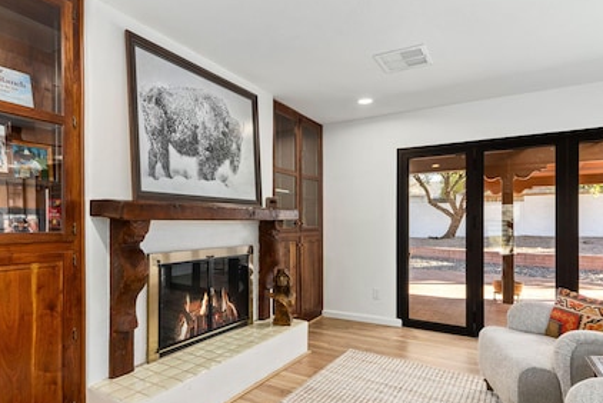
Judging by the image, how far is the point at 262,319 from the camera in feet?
10.9

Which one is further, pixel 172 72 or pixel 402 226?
pixel 402 226

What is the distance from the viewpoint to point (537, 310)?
2.58m

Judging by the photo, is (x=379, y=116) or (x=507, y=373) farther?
(x=379, y=116)

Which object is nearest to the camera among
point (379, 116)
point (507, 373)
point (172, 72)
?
point (507, 373)

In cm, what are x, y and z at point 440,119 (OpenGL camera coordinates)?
(146, 85, -424)

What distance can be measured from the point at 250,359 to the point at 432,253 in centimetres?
254

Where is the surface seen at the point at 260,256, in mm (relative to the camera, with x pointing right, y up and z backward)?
(-382, -513, -3370)

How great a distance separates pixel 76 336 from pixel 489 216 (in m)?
3.83

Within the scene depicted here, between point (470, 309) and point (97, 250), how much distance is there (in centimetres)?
363

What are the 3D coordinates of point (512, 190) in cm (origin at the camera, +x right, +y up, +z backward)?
(208, 8, -395)

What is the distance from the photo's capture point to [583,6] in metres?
2.38

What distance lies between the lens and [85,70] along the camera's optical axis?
2056mm

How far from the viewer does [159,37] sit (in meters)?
2.54

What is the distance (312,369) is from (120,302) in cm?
168

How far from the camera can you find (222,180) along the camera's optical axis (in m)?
2.97

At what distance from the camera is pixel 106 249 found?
6.77 feet

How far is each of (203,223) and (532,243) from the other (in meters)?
3.15

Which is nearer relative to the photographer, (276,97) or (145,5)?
(145,5)

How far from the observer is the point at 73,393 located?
184cm

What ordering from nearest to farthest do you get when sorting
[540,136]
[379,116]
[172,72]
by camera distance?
[172,72] → [540,136] → [379,116]

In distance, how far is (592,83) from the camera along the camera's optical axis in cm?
365

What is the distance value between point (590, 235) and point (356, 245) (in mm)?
2201
